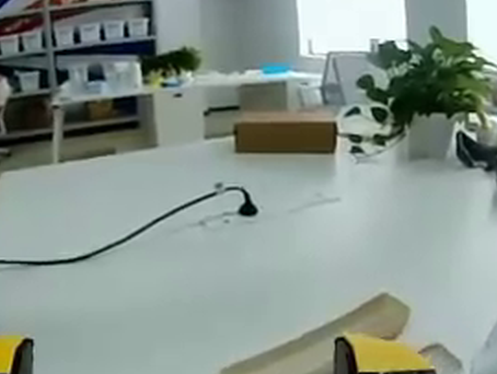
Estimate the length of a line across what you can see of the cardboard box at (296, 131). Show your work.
Real size: about 29.1 cm
Edges: (236, 131), (335, 131)
Size in the image = 335 - 236 = 99 px
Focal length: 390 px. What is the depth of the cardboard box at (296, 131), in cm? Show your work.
Distance from the camera = focal length * real size / size in the image = 390 * 29.1 / 99 = 114.6 cm
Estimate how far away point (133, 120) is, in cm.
554.5
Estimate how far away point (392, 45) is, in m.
1.024
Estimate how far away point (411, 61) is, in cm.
103.7
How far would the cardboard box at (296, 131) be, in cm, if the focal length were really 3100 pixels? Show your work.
Distance from the camera = focal length * real size / size in the image = 3100 * 29.1 / 99 = 911.2 cm
